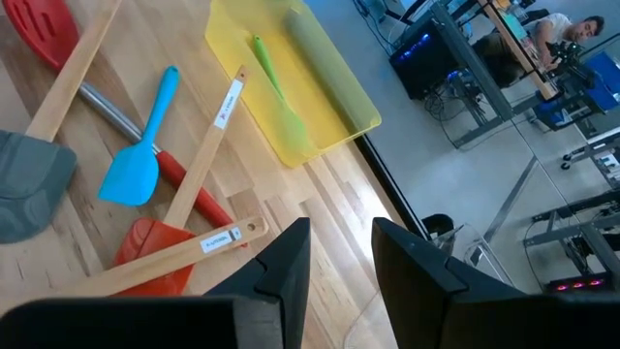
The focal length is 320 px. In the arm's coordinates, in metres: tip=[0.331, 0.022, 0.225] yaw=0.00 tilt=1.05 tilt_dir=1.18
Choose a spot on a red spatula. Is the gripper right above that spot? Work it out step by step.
Red spatula: at (148, 237)
Going straight down, the gripper lands at: (178, 317)
Error right in the image ≈ -0.044 m
Error up in the image ≈ 0.059 m
Image right, in the arm's axes = (cos(yaw), sin(yaw)) = (cos(0.00), sin(0.00)) = (1.000, 0.000)
Image up, in the arm's axes = (-sin(yaw), cos(yaw)) = (0.000, 1.000)
Move = error right × image right + error up × image up = -0.044 × (1.000, 0.000) + 0.059 × (0.000, 1.000) = (-0.044, 0.059) m
Target = tip + move = (0.331, 0.022) + (-0.044, 0.059) = (0.287, 0.081) m
Length of the move = √((-0.044)² + 0.059²) = 0.074 m
Lined up (within 0.02 m)? 0.074 ≥ 0.02, so no
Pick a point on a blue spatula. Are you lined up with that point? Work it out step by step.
Blue spatula: at (140, 160)
Going straight down, the gripper lands at: (178, 317)
Error right in the image ≈ -0.070 m
Error up in the image ≈ 0.122 m
Image right, in the arm's axes = (cos(yaw), sin(yaw)) = (cos(0.00), sin(0.00)) = (1.000, 0.000)
Image up, in the arm's axes = (-sin(yaw), cos(yaw)) = (0.000, 1.000)
Move = error right × image right + error up × image up = -0.070 × (1.000, 0.000) + 0.122 × (0.000, 1.000) = (-0.070, 0.122) m
Target = tip + move = (0.331, 0.022) + (-0.070, 0.122) = (0.261, 0.144) m
Length of the move = √((-0.070)² + 0.122²) = 0.141 m
Lined up (within 0.02 m)? 0.141 ≥ 0.02, so no
